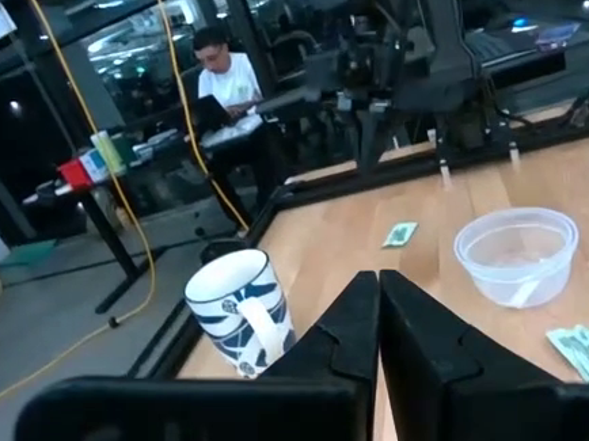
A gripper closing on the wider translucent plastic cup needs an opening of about 8.7 centimetres.
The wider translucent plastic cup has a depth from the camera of 44.0 centimetres.
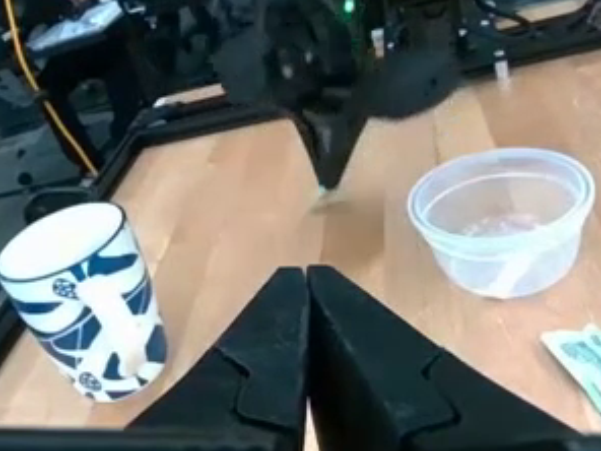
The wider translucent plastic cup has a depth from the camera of 43.8 centimetres.
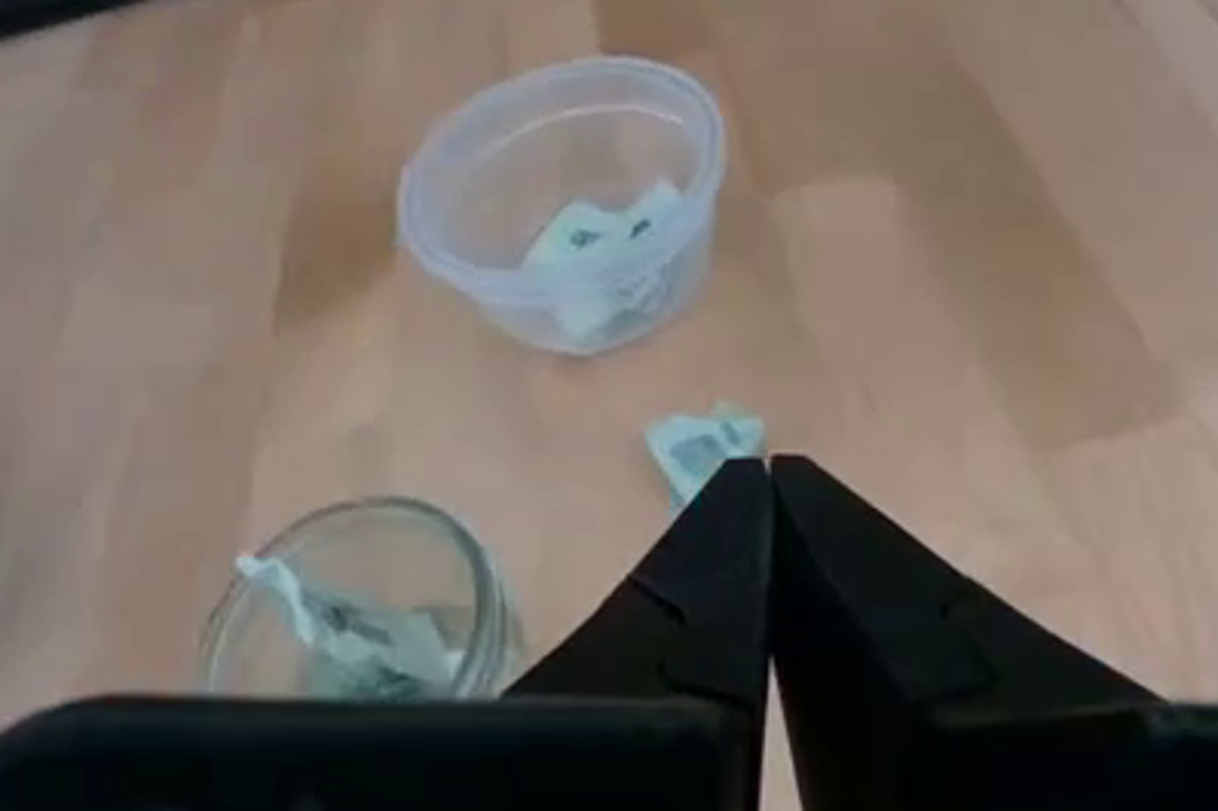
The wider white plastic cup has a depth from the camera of 34.9 centimetres.
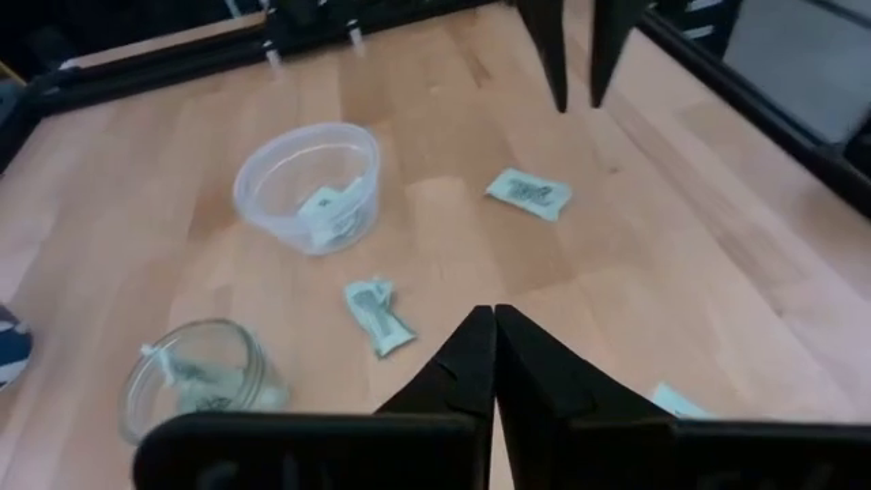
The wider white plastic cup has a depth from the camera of 35.5 centimetres.
